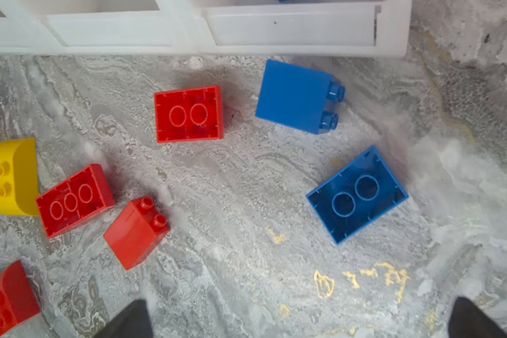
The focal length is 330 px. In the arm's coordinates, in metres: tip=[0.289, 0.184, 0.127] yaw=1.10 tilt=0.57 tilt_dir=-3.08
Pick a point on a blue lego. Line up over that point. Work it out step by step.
Blue lego: pixel (363, 192)
Spot straight below the gripper: (344, 229)
Offset right in the picture ≈ 0.010 m
Offset up in the picture ≈ 0.020 m
Picture right, in the arm's axes = (cos(yaw), sin(yaw)) = (cos(1.10), sin(1.10)) = (0.454, 0.891)
Picture up, in the arm's axes = (-sin(yaw), cos(yaw)) = (-0.891, 0.454)
Move = offset right × picture right + offset up × picture up = 0.010 × (0.454, 0.891) + 0.020 × (-0.891, 0.454) = (-0.013, 0.018) m
Target = tip + move = (0.289, 0.184) + (-0.013, 0.018) = (0.276, 0.202) m
Distance to move = √((-0.013)² + 0.018²) = 0.022 m
Lined up before moving (within 0.02 m)? 0.022 ≥ 0.02, so no
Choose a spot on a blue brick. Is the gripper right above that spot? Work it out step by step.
Blue brick: pixel (302, 95)
Spot straight below the gripper: (344, 229)
Offset right in the picture ≈ -0.021 m
Offset up in the picture ≈ 0.070 m
Picture right, in the arm's axes = (cos(yaw), sin(yaw)) = (cos(1.10), sin(1.10)) = (0.454, 0.891)
Picture up, in the arm's axes = (-sin(yaw), cos(yaw)) = (-0.891, 0.454)
Move = offset right × picture right + offset up × picture up = -0.021 × (0.454, 0.891) + 0.070 × (-0.891, 0.454) = (-0.072, 0.013) m
Target = tip + move = (0.289, 0.184) + (-0.072, 0.013) = (0.217, 0.197) m
Distance to move = √((-0.072)² + 0.013²) = 0.073 m
Lined up (within 0.02 m)? 0.073 ≥ 0.02, so no
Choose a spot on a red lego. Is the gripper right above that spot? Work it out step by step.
Red lego: pixel (79, 197)
Spot straight below the gripper: (344, 229)
Offset right in the picture ≈ -0.200 m
Offset up in the picture ≈ 0.006 m
Picture right, in the arm's axes = (cos(yaw), sin(yaw)) = (cos(1.10), sin(1.10)) = (0.454, 0.891)
Picture up, in the arm's axes = (-sin(yaw), cos(yaw)) = (-0.891, 0.454)
Move = offset right × picture right + offset up × picture up = -0.200 × (0.454, 0.891) + 0.006 × (-0.891, 0.454) = (-0.096, -0.175) m
Target = tip + move = (0.289, 0.184) + (-0.096, -0.175) = (0.193, 0.009) m
Distance to move = √((-0.096)² + (-0.175)²) = 0.200 m
Lined up (within 0.02 m)? 0.200 ≥ 0.02, so no
